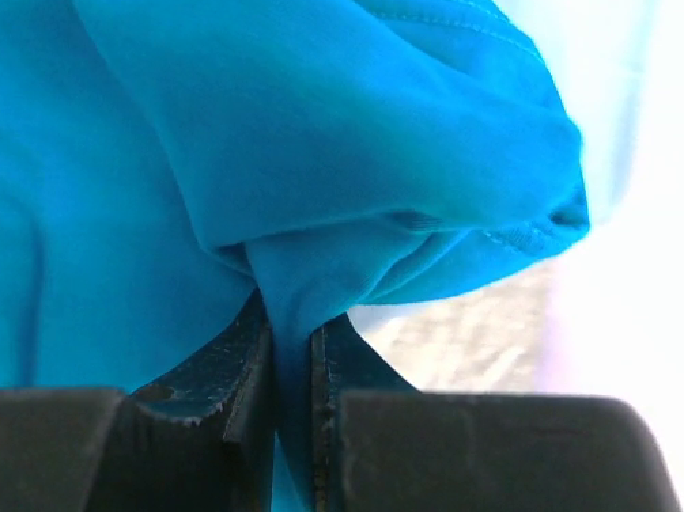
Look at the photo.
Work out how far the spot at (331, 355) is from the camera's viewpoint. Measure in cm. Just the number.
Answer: 9.3
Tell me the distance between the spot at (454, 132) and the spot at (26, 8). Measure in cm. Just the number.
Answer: 10.6
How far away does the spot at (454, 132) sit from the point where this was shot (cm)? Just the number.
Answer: 11.4
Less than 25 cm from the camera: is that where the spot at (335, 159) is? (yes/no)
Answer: yes
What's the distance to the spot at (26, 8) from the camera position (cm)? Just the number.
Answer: 12.2
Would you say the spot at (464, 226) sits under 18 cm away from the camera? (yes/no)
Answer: yes
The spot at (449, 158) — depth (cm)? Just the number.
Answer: 11.3
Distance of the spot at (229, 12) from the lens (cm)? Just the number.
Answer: 11.1
